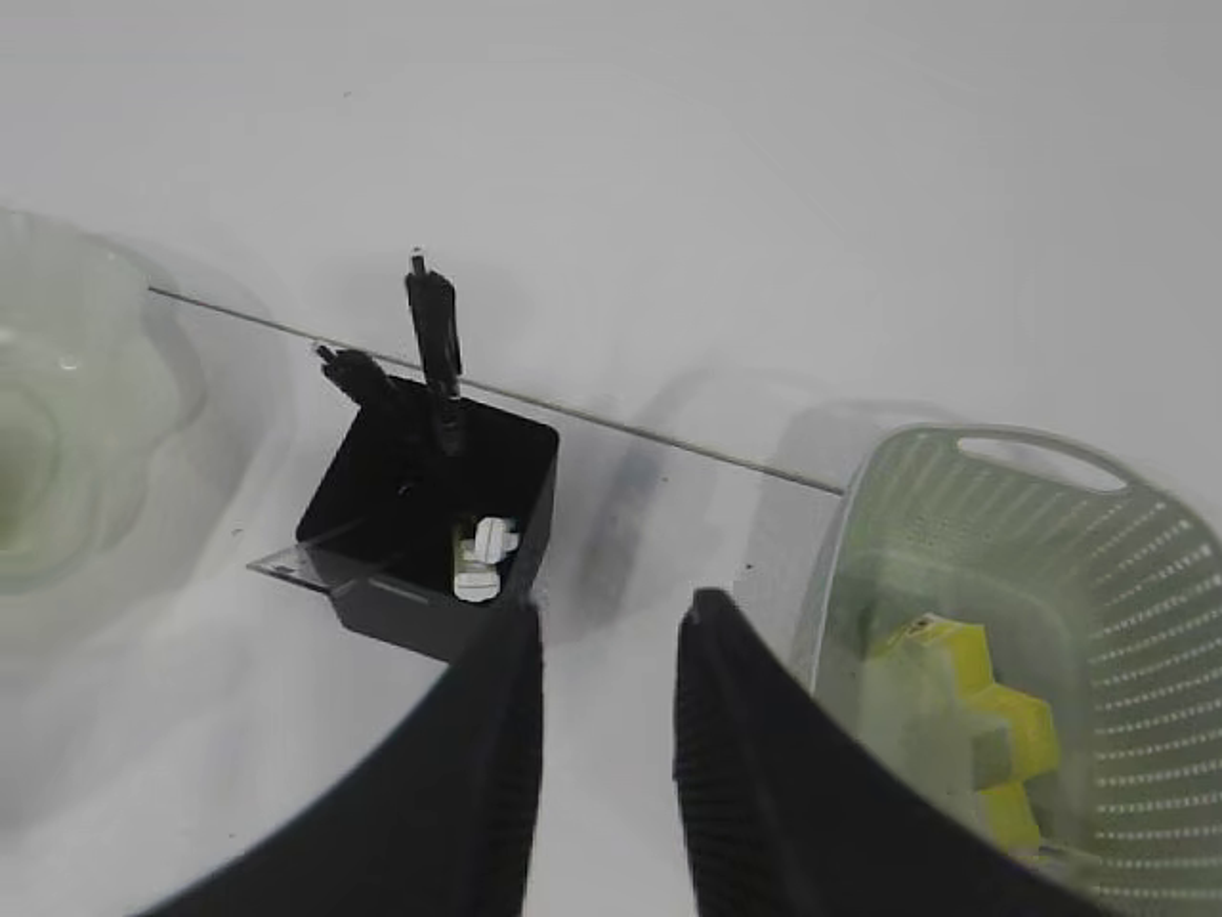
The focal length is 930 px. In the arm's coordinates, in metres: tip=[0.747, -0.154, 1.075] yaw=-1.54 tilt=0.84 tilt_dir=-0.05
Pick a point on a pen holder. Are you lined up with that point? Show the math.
Pen holder: pixel (375, 530)
Spot straight below the gripper: (536, 768)
Error right in the image ≈ -0.065 m
Error up in the image ≈ 0.082 m
Image right, in the arm's axes = (cos(yaw), sin(yaw)) = (cos(-1.54), sin(-1.54)) = (0.031, -1.000)
Image up, in the arm's axes = (-sin(yaw), cos(yaw)) = (1.000, 0.031)
Move = error right * image right + error up * image up = -0.065 * (0.031, -1.000) + 0.082 * (1.000, 0.031) = (0.080, 0.068) m
Target = tip + move = (0.747, -0.154) + (0.080, 0.068) = (0.827, -0.086) m
Length of the move = sqrt(0.080^2 + 0.068^2) = 0.105 m
Lined up (within 0.02 m)? 0.105 >= 0.02, so no
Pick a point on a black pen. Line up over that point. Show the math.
Black pen: pixel (430, 295)
Spot straight below the gripper: (536, 768)
Error right in the image ≈ -0.042 m
Error up in the image ≈ 0.140 m
Image right, in the arm's axes = (cos(yaw), sin(yaw)) = (cos(-1.54), sin(-1.54)) = (0.031, -1.000)
Image up, in the arm's axes = (-sin(yaw), cos(yaw)) = (1.000, 0.031)
Move = error right * image right + error up * image up = -0.042 * (0.031, -1.000) + 0.140 * (1.000, 0.031) = (0.139, 0.046) m
Target = tip + move = (0.747, -0.154) + (0.139, 0.046) = (0.886, -0.108) m
Length of the move = sqrt(0.139^2 + 0.046^2) = 0.146 m
Lined up to begin with (within 0.02 m)? 0.146 >= 0.02, so no
